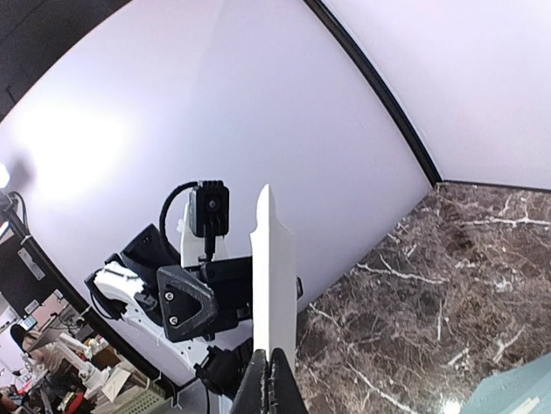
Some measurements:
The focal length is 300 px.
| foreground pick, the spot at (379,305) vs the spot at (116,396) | The spot at (379,305) |
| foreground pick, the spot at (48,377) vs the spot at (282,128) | The spot at (282,128) |
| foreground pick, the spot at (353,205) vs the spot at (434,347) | The spot at (434,347) |
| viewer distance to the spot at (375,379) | 17 in |
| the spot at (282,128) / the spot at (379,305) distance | 19 in |
